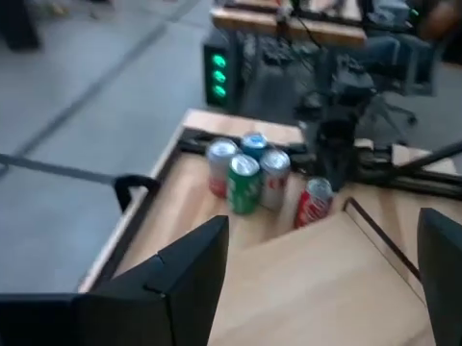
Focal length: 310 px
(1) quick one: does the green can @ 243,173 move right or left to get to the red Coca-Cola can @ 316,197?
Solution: right
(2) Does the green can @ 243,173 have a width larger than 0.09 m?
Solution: nope
